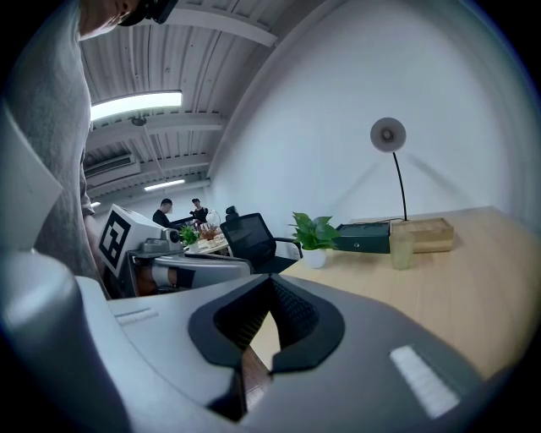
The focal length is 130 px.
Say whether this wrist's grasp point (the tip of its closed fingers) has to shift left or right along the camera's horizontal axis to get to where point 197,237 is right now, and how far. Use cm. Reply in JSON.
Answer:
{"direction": "left", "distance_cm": 71.2}

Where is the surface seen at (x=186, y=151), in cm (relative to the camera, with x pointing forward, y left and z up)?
(282.8, 225.7, 163.1)

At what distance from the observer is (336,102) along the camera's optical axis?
712 mm

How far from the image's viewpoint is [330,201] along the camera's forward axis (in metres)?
1.023

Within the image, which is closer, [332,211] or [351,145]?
[351,145]

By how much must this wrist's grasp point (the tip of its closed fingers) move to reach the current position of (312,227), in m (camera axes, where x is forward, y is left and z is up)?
(0.315, -0.147, 0.005)

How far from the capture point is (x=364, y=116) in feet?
2.011

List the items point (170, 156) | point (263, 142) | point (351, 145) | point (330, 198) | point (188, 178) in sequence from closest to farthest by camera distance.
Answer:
point (351, 145) < point (330, 198) < point (263, 142) < point (170, 156) < point (188, 178)

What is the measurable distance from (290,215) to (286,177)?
0.438 meters

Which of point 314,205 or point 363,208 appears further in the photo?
point 314,205

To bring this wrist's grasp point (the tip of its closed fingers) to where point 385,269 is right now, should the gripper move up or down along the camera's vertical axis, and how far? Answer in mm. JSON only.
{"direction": "down", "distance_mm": 119}

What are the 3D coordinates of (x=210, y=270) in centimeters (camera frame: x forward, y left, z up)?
(10.3, 5.5, -5.2)

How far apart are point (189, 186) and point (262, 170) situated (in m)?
3.548

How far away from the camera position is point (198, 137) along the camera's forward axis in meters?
2.456

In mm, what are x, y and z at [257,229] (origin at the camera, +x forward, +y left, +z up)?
(1302, 145, -170)

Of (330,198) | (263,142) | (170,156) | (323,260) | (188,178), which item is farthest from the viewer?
(188,178)

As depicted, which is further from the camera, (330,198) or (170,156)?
(170,156)

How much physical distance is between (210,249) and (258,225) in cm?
52.9

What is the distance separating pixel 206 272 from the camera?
0.102 m

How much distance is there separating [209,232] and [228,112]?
207.4 centimetres

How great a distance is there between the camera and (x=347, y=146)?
78.4cm

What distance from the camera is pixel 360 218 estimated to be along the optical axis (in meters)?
0.848

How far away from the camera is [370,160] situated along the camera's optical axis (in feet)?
2.266

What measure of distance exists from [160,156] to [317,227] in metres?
3.962

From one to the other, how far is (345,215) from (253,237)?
0.862 metres

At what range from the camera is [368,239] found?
0.403 metres

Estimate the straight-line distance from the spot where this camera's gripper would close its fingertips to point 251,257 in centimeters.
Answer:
111.5
